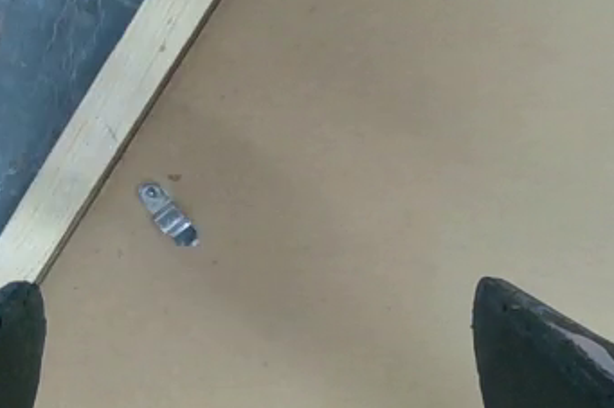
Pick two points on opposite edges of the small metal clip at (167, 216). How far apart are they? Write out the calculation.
Physical size ~ 2.4 cm
Edge pixels: (140, 184), (193, 246)
Apparent size = sqrt((193 - 140)**2 + (246 - 184)**2) = 82 px
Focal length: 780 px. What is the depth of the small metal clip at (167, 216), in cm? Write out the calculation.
Depth = focal length * physical size / apparent size = 780 * 2.4 / 82 = 22.8 cm
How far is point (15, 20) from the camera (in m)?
0.219
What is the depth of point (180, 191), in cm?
22.5
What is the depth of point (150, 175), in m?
0.224
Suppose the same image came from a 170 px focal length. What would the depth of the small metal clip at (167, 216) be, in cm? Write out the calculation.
Depth = focal length * physical size / apparent size = 170 * 2.4 / 82 = 5.0 cm
